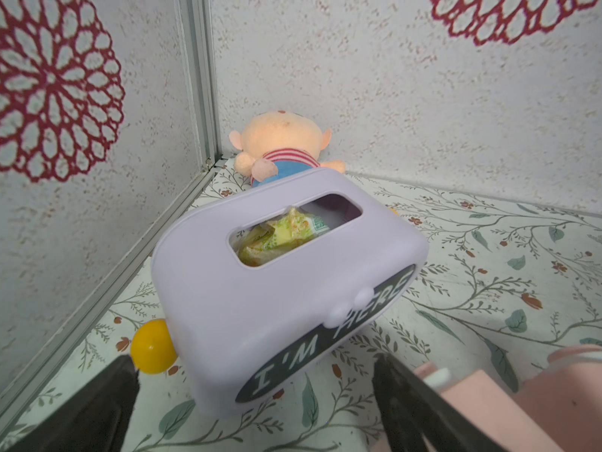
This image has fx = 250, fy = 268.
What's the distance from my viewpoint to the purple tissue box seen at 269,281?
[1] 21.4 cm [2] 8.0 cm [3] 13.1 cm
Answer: [3]
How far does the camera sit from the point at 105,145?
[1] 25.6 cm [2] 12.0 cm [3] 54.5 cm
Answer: [1]
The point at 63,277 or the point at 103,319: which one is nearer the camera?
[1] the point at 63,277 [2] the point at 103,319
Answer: [2]
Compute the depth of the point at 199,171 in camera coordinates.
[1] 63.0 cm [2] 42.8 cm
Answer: [2]
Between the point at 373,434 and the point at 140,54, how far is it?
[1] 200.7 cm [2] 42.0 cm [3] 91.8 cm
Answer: [2]
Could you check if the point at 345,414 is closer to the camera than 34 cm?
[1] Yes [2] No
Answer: [1]
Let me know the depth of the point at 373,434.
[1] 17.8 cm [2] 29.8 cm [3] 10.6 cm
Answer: [1]
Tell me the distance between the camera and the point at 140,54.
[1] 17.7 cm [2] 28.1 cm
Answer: [2]
